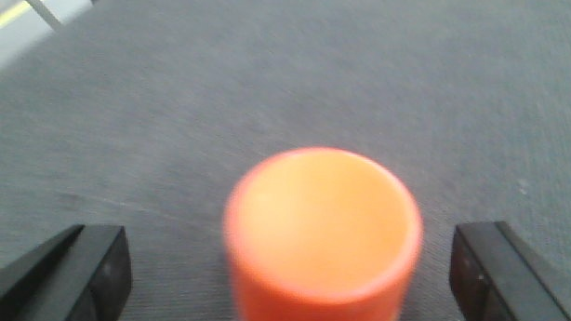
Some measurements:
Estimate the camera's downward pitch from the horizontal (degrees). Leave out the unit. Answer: 47
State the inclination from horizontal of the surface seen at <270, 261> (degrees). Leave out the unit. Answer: 4
